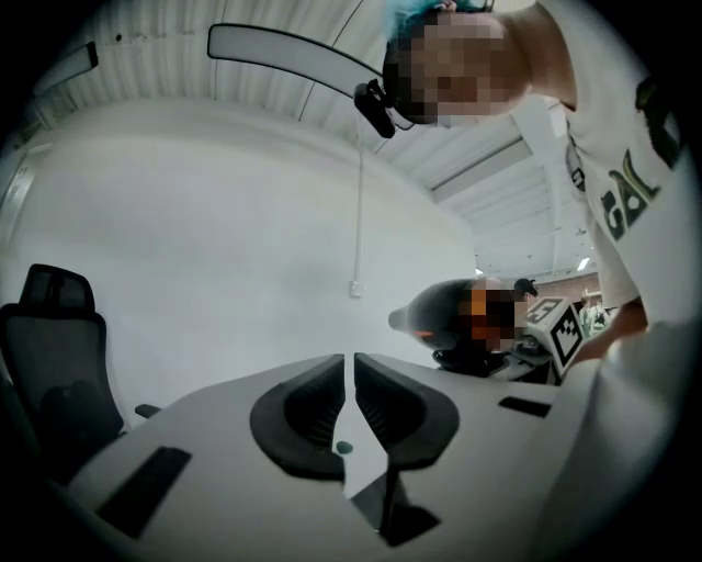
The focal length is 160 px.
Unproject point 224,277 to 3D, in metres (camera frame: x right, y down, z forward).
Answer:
(-0.556, -0.009, 0.623)

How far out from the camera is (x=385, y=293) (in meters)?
1.035

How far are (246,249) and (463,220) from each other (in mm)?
2463

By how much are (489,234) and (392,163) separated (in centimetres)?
219.5

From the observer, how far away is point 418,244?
1.289 m

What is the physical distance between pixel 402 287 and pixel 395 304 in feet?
0.459

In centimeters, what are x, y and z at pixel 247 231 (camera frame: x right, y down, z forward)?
(-49.4, -23.0, 69.7)

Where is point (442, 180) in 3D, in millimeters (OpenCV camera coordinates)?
(961, -1038, 1457)

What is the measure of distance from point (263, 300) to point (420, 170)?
5.664ft

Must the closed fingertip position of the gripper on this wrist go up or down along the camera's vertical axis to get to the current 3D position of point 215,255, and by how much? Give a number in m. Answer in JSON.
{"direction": "up", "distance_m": 0.161}

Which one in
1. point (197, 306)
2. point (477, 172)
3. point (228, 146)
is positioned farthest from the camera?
point (477, 172)

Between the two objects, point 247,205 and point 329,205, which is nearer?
point 247,205

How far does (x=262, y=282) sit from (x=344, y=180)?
84.2 cm

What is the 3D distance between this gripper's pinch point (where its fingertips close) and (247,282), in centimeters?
73.3

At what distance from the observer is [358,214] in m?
1.030

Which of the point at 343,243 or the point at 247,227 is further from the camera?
the point at 343,243

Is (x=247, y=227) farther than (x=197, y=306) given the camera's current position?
Yes

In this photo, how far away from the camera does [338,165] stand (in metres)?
1.024

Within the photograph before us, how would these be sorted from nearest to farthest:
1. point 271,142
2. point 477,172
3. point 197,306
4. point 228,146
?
point 197,306 < point 228,146 < point 271,142 < point 477,172

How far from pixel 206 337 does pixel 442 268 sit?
1.738m

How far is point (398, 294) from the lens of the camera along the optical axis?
1092 mm

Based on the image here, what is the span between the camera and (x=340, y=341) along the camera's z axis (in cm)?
83.9

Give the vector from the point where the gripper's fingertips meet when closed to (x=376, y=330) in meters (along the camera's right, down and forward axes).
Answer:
(0.146, 0.257, 0.850)

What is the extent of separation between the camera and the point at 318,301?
2.689 ft

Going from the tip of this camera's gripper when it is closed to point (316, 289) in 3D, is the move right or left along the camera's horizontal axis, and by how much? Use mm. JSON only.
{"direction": "left", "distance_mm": 183}

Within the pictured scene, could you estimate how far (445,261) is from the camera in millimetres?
1474

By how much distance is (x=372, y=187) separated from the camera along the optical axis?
3.746 feet
